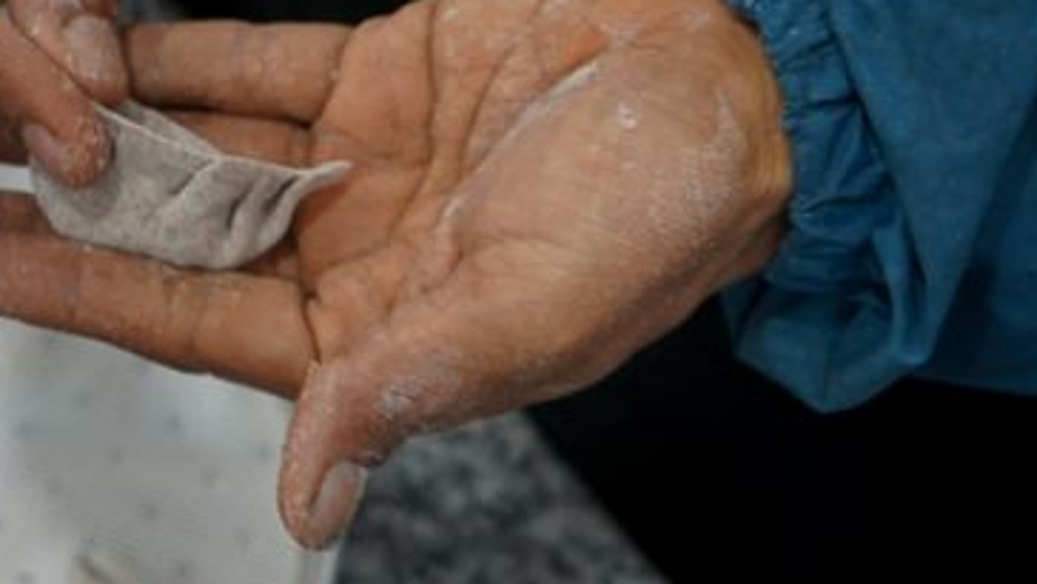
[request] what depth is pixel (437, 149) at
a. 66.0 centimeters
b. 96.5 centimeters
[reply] a
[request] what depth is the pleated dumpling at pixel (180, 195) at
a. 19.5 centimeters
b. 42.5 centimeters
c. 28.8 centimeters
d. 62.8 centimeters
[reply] d
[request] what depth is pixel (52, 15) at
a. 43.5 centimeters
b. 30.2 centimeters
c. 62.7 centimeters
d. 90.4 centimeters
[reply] c
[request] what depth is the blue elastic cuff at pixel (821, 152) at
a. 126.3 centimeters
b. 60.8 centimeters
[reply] b
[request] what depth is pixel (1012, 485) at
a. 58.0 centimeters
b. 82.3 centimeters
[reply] b
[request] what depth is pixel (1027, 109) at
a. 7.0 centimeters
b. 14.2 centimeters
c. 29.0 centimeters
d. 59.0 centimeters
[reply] d
